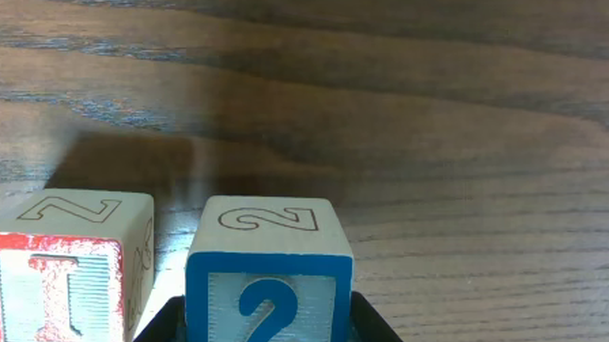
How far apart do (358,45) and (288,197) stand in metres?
0.04

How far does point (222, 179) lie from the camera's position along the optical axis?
115mm

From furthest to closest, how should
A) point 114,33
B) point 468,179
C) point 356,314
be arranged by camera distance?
point 468,179 → point 114,33 → point 356,314

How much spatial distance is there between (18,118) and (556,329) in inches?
6.42

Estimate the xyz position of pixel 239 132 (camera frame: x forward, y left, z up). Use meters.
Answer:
(0.113, 0.017, 0.010)

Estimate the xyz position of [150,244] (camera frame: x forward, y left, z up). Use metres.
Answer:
(0.111, 0.040, -0.019)

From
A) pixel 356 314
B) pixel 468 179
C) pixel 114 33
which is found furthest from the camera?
pixel 468 179

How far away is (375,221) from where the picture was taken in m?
0.12

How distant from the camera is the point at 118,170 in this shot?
0.364 feet

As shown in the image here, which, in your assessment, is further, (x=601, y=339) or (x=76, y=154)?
(x=601, y=339)

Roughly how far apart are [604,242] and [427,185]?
0.182 ft

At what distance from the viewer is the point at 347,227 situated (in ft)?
0.40

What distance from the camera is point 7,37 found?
0.327 feet

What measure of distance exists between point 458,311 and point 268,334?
7.5 centimetres

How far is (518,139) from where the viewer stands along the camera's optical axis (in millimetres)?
123

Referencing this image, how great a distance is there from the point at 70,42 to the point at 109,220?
0.05 metres

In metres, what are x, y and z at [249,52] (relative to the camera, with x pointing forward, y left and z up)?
(0.108, 0.014, 0.029)

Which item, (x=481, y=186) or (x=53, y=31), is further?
(x=481, y=186)

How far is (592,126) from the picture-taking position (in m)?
0.12

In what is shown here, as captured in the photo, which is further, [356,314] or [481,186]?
[481,186]

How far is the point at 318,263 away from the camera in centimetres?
8.0

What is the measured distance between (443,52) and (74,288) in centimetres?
10.2

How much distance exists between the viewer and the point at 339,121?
11.5 cm
